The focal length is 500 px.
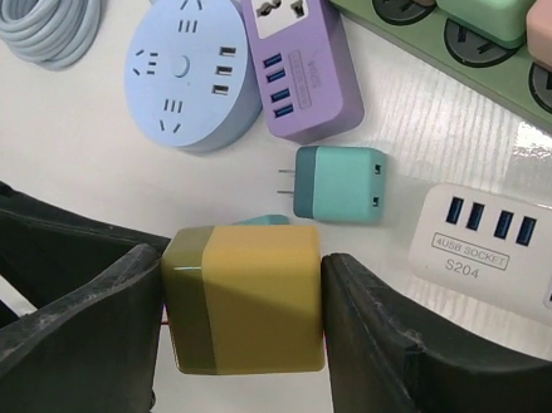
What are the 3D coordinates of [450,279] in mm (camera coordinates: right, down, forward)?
(82, 34, 237)

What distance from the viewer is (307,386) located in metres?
0.307

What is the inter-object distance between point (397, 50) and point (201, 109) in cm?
12.4

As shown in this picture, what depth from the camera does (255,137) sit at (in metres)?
0.328

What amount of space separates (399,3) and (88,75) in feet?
0.910

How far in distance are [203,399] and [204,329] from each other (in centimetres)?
23.9

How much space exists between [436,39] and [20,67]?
1.319ft

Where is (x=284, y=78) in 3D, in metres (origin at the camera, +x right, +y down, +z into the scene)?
(0.005, -0.074, 0.284)

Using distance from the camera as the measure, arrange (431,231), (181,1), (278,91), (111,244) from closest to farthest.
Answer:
(111,244) → (431,231) → (278,91) → (181,1)

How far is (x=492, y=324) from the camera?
0.838ft

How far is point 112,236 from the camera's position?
183 millimetres

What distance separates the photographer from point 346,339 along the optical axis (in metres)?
0.103

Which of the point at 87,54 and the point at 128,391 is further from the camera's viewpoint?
the point at 87,54

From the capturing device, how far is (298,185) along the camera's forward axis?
11.15 inches

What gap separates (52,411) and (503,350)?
0.219 feet

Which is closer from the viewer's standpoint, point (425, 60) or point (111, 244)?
point (111, 244)

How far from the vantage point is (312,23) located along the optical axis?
0.903ft

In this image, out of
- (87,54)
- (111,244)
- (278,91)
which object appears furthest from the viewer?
(87,54)

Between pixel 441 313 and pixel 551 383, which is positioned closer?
pixel 551 383

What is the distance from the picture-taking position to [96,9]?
0.398 metres

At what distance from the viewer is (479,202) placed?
0.231 meters

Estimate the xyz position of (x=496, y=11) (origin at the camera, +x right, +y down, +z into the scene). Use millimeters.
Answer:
(83, -74, 189)

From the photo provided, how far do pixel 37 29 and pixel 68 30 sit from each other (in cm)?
2.4
